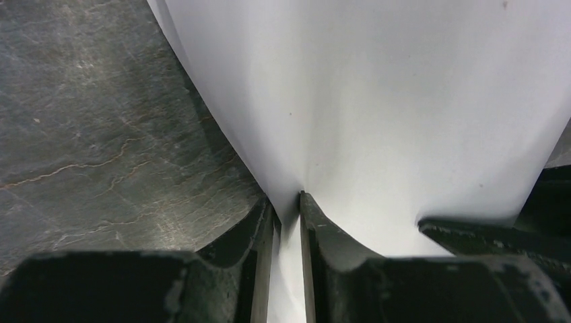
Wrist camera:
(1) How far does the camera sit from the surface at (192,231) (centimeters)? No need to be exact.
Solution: 15 cm
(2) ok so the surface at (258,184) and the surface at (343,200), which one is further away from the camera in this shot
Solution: The surface at (343,200)
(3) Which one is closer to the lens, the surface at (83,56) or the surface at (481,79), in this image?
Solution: The surface at (83,56)
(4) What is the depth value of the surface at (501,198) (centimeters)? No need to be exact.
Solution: 19 cm
